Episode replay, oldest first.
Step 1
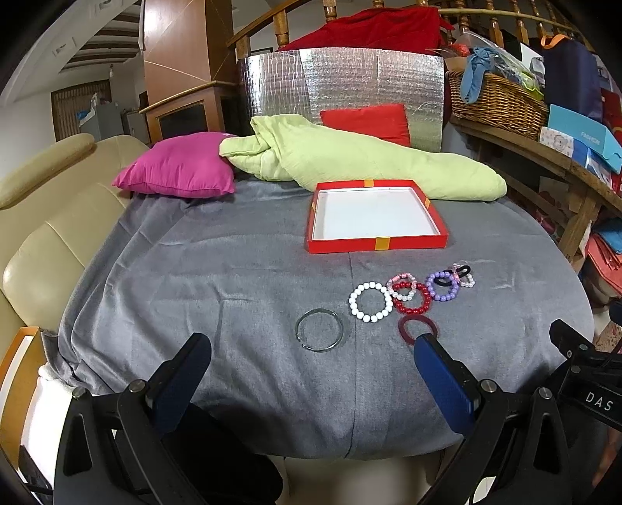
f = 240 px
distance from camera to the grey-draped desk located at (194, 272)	42 cm
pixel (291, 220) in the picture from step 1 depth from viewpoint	54 cm
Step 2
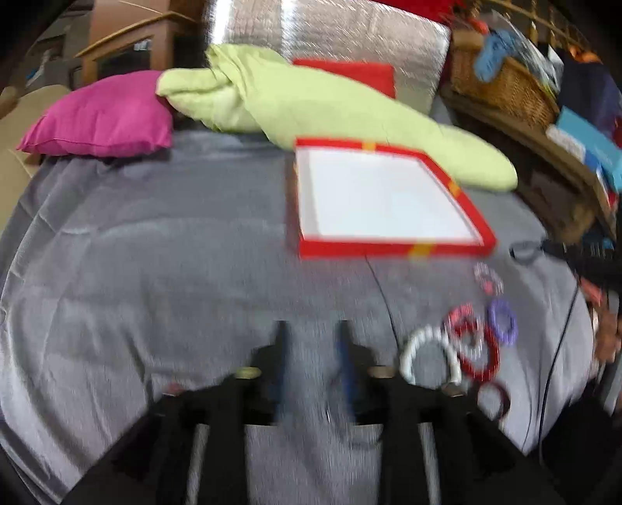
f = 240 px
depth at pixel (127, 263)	20 cm
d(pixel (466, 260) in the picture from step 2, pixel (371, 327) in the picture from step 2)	18 cm
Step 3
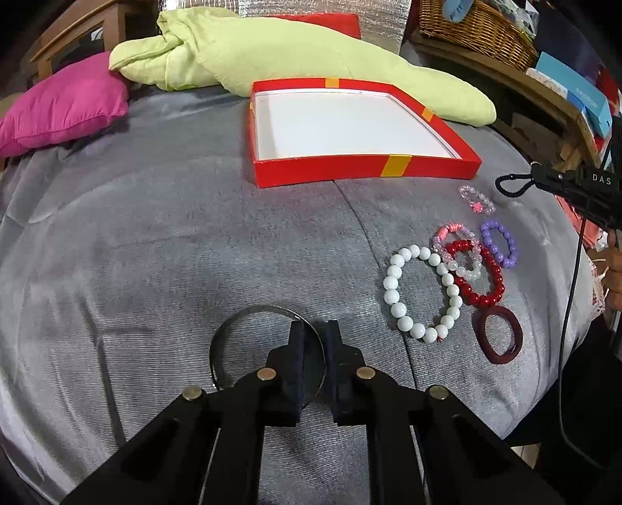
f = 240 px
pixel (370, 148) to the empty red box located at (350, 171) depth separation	4 cm
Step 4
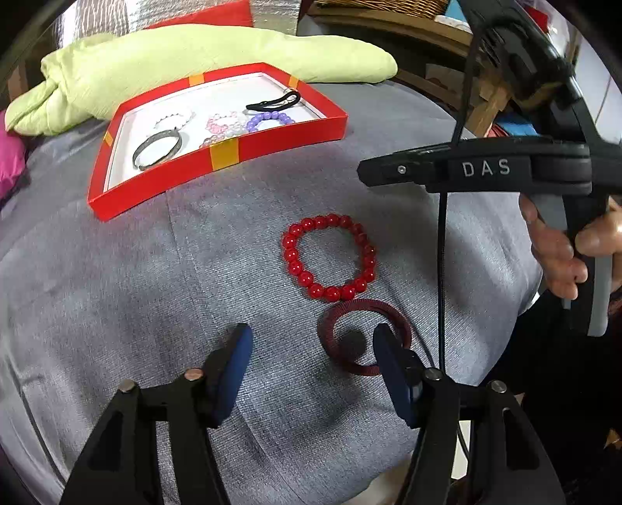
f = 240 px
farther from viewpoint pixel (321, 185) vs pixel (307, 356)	Pixel (321, 185)
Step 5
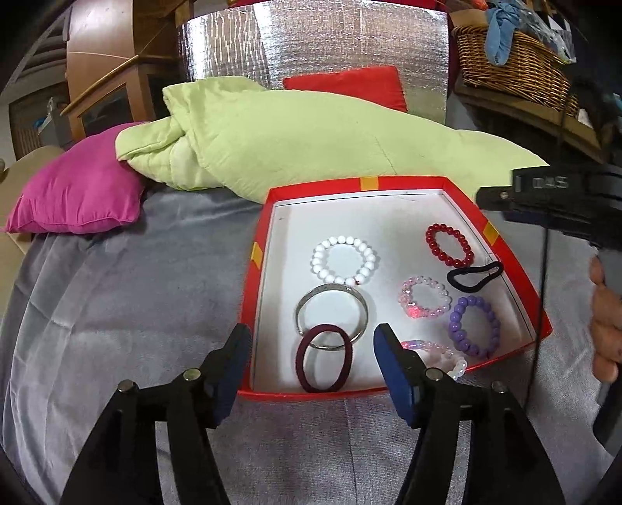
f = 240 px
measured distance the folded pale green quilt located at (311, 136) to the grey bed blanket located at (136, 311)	31 cm
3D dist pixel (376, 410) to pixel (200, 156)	35 cm
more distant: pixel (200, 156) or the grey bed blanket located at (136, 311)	Pixel (200, 156)
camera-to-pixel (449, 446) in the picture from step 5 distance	4 cm
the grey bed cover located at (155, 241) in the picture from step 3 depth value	15 cm
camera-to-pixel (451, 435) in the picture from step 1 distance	20 cm
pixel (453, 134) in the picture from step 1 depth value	98 cm
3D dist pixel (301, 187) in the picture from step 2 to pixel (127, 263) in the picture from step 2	25 cm
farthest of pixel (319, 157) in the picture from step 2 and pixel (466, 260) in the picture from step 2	Pixel (319, 157) in the picture from step 2
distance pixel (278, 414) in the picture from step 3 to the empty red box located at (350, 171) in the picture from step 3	20 cm
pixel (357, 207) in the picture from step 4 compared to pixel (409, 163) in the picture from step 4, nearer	Pixel (409, 163) in the picture from step 4
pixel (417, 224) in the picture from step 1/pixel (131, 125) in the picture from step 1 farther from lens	Pixel (131, 125) in the picture from step 1
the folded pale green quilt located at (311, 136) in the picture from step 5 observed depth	28 cm
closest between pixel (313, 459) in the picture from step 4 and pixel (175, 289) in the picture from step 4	Pixel (313, 459) in the picture from step 4
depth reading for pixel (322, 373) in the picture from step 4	12 cm
